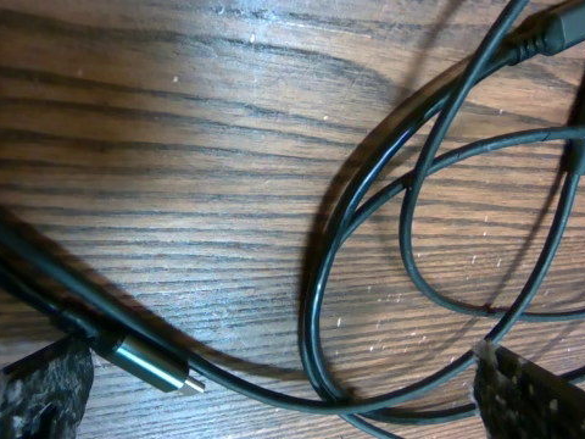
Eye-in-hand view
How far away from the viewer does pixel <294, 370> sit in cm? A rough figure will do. 13 cm
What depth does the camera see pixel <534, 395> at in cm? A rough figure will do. 7 cm
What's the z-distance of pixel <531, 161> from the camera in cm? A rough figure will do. 13 cm
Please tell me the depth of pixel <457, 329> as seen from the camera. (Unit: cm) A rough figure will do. 15 cm
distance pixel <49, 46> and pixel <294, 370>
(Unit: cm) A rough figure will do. 11 cm
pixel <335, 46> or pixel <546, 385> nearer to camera pixel <546, 385>
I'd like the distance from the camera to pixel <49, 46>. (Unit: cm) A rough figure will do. 8 cm
